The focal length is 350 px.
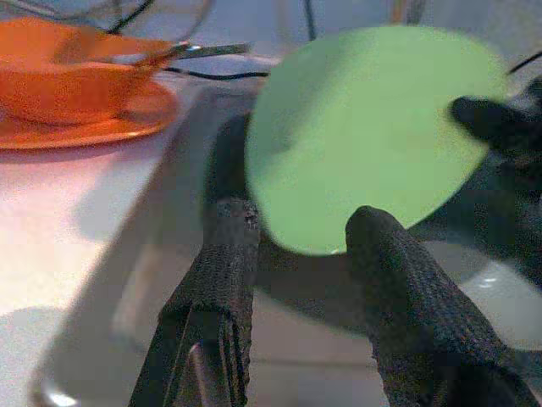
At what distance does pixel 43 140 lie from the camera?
0.250 metres

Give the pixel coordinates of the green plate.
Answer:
(373,127)

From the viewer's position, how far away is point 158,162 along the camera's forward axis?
0.262 m

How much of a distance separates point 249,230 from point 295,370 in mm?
75

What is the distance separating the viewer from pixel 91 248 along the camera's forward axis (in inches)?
6.80

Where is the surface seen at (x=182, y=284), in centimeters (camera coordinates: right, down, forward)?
(-1.8, 1.5, 6.6)

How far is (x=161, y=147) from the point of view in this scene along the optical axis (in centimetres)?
28.5

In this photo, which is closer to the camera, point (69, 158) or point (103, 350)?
point (103, 350)

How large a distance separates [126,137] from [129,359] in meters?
0.185

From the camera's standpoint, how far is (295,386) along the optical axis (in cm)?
12.5

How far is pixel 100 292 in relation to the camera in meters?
0.150

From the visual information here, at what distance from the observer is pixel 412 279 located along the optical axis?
0.066 meters

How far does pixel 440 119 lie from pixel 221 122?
207mm

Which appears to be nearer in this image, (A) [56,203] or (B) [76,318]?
(B) [76,318]

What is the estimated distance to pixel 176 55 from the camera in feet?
0.892

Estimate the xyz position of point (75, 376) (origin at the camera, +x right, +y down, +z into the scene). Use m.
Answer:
(-0.069, 0.059, 0.117)

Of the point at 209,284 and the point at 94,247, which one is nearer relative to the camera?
the point at 209,284

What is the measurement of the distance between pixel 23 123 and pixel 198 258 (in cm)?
27.5
